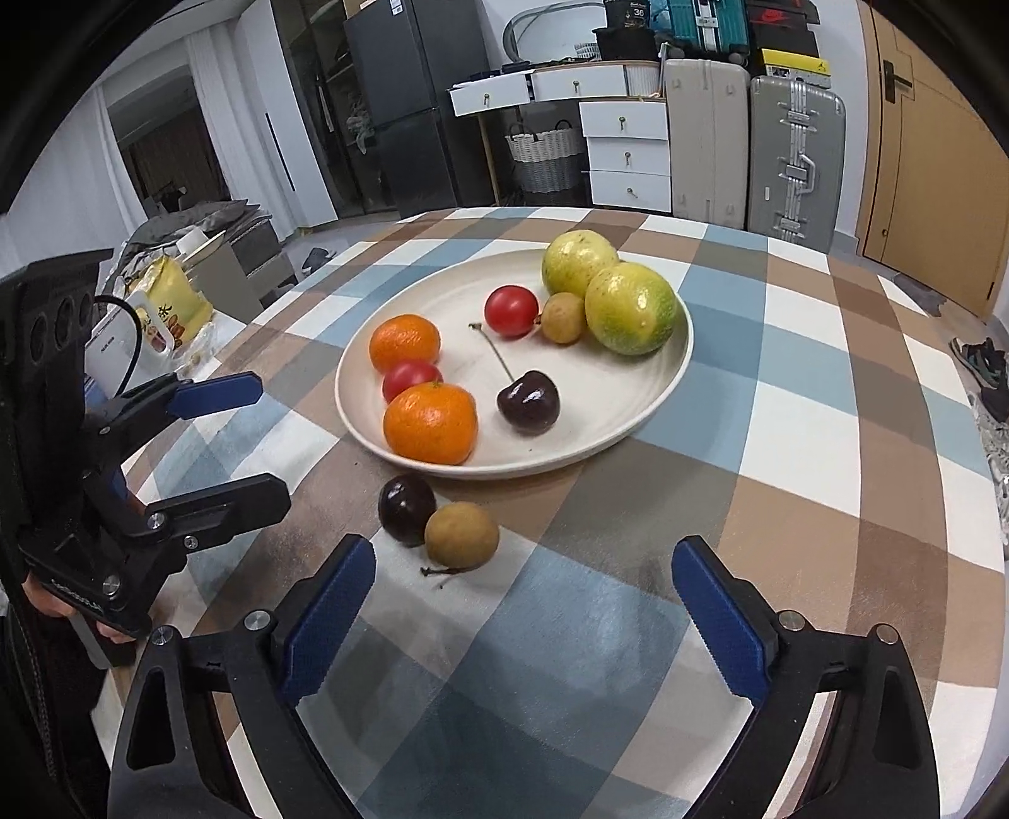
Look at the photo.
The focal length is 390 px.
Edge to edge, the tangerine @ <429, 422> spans 4.4 cm.
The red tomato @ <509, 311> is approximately 3.4 cm in width.
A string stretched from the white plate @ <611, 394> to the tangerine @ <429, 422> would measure 10.0 cm.
